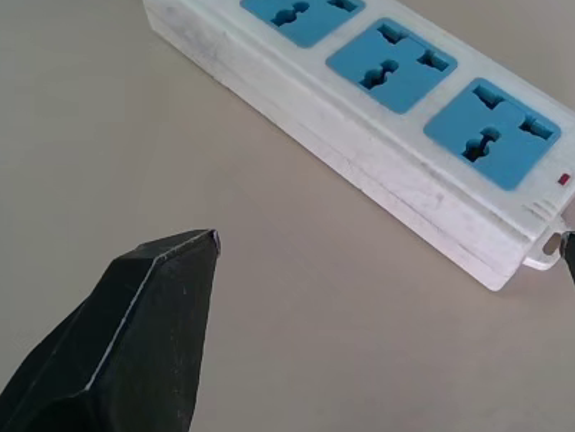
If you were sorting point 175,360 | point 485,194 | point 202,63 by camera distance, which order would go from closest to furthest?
point 175,360, point 485,194, point 202,63

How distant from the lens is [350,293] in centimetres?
19.9

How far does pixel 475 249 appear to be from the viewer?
0.606 feet

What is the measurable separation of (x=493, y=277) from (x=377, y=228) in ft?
0.153

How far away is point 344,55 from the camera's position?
0.201 meters

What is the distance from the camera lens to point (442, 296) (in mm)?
198

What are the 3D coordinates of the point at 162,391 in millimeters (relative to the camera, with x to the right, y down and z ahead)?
(-16, 23, 78)

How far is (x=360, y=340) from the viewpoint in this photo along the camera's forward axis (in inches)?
7.45

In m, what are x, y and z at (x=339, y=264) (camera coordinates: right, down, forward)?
(0.019, 0.018, 0.205)

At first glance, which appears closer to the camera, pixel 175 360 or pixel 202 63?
pixel 175 360

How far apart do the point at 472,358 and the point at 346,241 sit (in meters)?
0.060

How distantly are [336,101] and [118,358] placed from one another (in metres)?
0.142

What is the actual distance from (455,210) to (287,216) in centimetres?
6.5

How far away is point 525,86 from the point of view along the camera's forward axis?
19.6cm

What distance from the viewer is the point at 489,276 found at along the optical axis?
189 mm

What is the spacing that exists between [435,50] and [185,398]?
0.162 m

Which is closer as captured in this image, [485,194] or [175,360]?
[175,360]

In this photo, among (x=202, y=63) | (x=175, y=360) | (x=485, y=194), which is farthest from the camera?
(x=202, y=63)

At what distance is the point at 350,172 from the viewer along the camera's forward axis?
20.9 centimetres

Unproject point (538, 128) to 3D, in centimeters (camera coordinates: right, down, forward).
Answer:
(8.7, -3.0, 18.8)

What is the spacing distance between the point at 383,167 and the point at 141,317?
0.135m

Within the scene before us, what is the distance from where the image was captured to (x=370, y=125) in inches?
7.31

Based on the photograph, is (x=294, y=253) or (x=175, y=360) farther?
(x=294, y=253)
